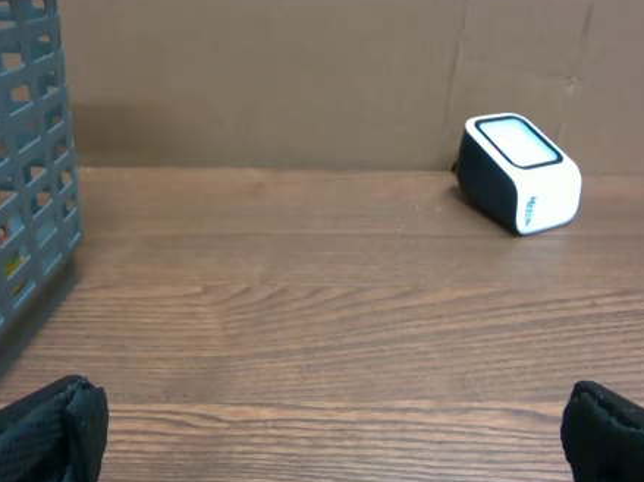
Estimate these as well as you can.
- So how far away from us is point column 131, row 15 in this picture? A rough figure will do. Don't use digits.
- twenty-one inches
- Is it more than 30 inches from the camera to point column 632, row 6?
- no
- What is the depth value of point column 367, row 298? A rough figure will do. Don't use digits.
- sixteen inches
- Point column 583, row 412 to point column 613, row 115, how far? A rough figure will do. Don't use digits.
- twenty-five inches
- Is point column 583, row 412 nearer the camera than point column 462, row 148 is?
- yes
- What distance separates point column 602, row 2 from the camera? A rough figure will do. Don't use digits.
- twenty-one inches
